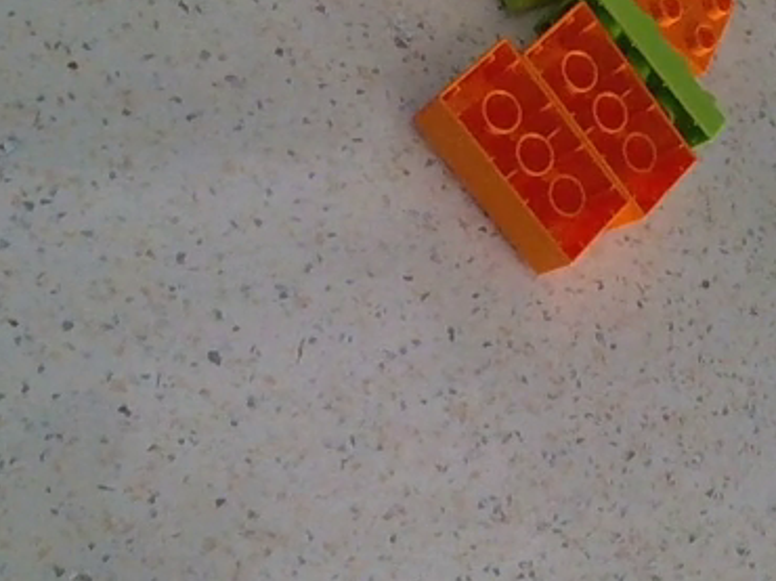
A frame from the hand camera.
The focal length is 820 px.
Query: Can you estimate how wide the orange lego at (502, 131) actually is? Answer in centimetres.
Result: About 3.8 cm.
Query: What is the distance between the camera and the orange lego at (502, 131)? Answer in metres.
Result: About 0.240 m.
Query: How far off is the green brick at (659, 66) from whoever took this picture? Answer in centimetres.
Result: About 25.2 cm.
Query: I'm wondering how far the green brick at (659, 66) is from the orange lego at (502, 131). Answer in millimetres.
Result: About 57 mm.
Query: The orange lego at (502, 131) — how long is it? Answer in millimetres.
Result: About 62 mm.
